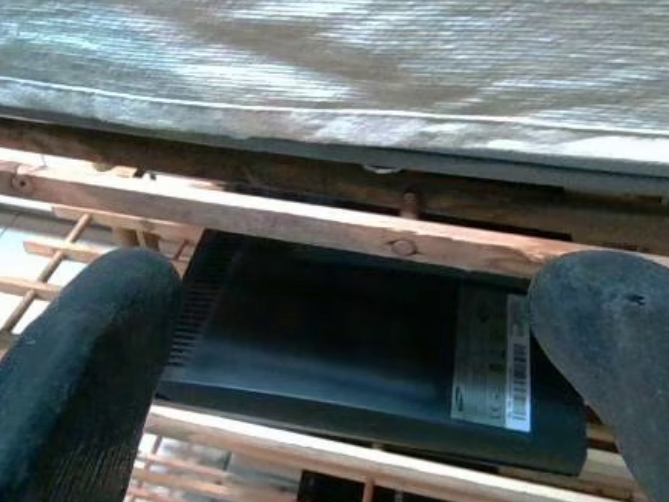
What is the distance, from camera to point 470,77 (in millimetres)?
194

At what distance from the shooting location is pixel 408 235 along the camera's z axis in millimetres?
243

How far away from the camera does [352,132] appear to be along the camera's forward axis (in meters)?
0.217

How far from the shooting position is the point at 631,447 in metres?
0.084

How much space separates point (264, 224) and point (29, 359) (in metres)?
0.191

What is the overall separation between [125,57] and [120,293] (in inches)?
6.32

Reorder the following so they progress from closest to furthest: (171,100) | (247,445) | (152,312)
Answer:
(152,312)
(171,100)
(247,445)

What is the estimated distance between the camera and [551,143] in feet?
0.669

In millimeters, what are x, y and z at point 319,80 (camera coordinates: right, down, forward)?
(-5, -58, 206)

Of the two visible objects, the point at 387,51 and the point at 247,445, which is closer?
the point at 387,51

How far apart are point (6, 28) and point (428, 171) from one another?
165 millimetres

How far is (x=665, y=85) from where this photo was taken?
0.183 meters

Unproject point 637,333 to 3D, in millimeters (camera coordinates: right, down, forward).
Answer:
(39, 10, 79)

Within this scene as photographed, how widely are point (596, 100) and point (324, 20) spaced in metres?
0.089

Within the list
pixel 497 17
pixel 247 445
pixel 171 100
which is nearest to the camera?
pixel 497 17

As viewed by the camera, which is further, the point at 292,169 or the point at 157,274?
the point at 292,169

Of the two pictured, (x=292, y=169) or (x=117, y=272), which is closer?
(x=117, y=272)

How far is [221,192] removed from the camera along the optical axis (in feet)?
0.852

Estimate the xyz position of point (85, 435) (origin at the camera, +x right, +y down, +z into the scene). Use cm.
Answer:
(-2.7, 2.0, 6.5)

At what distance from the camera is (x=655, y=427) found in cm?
7.7

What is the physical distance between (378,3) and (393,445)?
28.9cm

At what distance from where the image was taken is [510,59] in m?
0.187

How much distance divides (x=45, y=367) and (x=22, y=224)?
1156 millimetres
